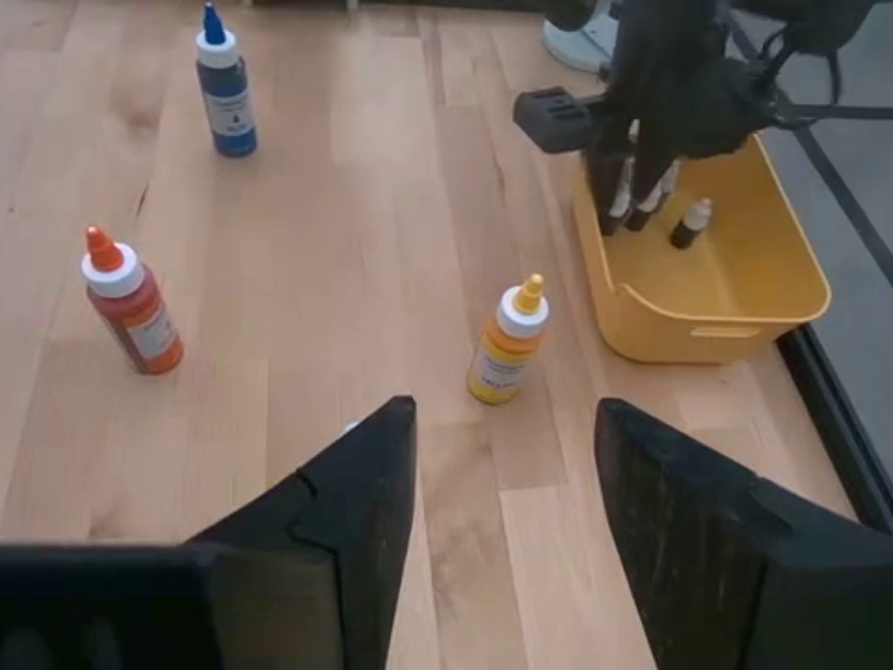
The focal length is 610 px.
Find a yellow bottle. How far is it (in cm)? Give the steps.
Pixel: (510, 341)
Edges: (488, 327), (535, 349)
Span in the image = sqrt((535 - 488)^2 + (349 - 327)^2) = 52 px
Actual span: about 3.0 cm
Distance from the camera = focal length * actual span / span in the image = 610 * 3.0 / 52 = 35.2 cm
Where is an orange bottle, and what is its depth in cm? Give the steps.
Pixel: (121, 285)
Edges: (103, 316), (155, 281)
Span in the image = sqrt((155 - 103)^2 + (316 - 281)^2) = 63 px
Actual span: about 3.3 cm
Distance from the camera = focal length * actual span / span in the image = 610 * 3.3 / 63 = 32.0 cm
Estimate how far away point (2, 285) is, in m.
0.403
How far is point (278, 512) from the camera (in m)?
0.066
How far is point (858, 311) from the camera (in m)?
1.633
